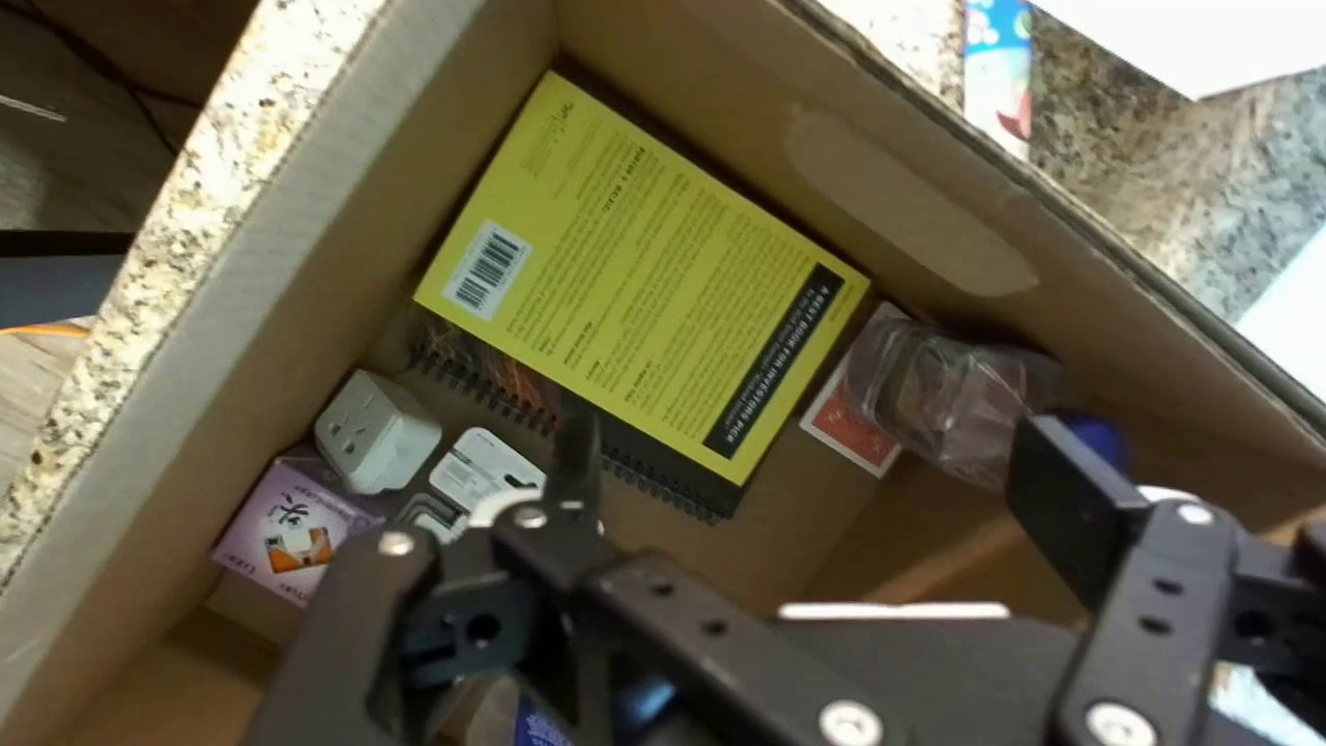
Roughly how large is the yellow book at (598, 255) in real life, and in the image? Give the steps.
Actual span ≈ 20.8 cm
Opposite edges: (478, 182), (807, 384)
Apparent span = √((807 − 478)² + (384 − 182)²) = 386 px
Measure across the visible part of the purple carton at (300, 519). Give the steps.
Actual span ≈ 6.4 cm
Opposite edges: (248, 577), (338, 479)
Apparent span = √((338 − 248)² + (577 − 479)²) = 133 px
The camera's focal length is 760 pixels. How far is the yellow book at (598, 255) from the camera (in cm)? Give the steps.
Depth = focal length × actual span ÷ apparent span = 760 × 20.8 ÷ 386 = 41.0 cm
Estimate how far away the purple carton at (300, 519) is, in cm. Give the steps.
Depth = focal length × actual span ÷ apparent span = 760 × 6.4 ÷ 133 = 36.6 cm
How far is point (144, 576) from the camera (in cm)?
29.5
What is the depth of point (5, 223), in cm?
117.0
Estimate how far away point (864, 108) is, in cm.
21.9
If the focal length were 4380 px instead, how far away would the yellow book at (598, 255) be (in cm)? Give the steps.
Depth = focal length × actual span ÷ apparent span = 4380 × 20.8 ÷ 386 = 236.0 cm
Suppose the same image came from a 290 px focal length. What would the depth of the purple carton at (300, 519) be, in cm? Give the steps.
Depth = focal length × actual span ÷ apparent span = 290 × 6.4 ÷ 133 = 14.0 cm
